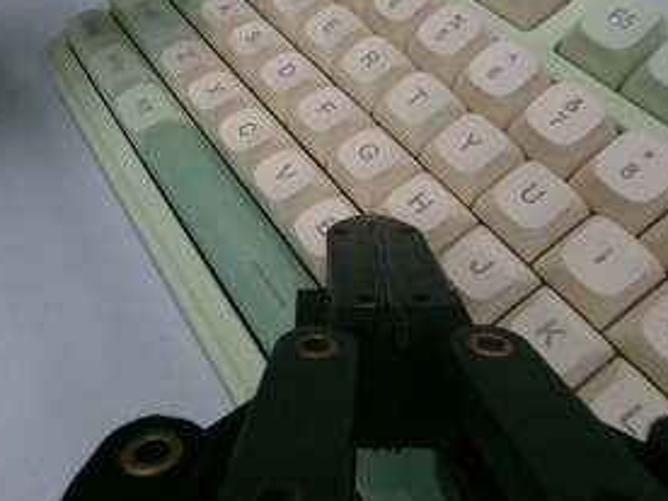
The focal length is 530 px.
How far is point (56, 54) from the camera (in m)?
0.181
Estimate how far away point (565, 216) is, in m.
0.109
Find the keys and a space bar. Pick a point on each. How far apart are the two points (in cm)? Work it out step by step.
Keys: at (538, 90), depth ≈ 12.2 cm
Space bar: at (216, 209), depth ≈ 13.1 cm
Gap across the image ≈ 8.1 cm
Depth gap = 13.1 − 12.2 = 0.9 cm
Straight-line distance = √(gap across the image² + depth gap²) = √(8.1² + 0.9²) = 8.1 cm
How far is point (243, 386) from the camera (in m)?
0.112
